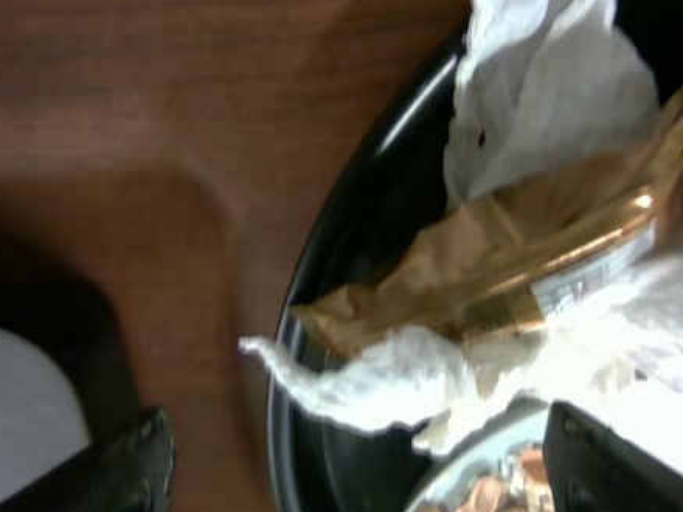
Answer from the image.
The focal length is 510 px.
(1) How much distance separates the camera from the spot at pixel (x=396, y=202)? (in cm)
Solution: From the viewpoint of this photo, the spot at pixel (x=396, y=202) is 14.6 centimetres away.
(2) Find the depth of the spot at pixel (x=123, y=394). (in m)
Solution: From where the picture was taken, the spot at pixel (x=123, y=394) is about 0.176 metres away.
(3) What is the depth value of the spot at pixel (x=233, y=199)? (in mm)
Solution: The range from the camera to the spot at pixel (x=233, y=199) is 160 millimetres.
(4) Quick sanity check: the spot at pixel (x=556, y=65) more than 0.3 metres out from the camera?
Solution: no
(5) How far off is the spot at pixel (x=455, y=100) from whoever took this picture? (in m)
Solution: The distance between the lens and the spot at pixel (x=455, y=100) is 0.128 metres.
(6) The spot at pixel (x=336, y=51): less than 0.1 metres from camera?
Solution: no
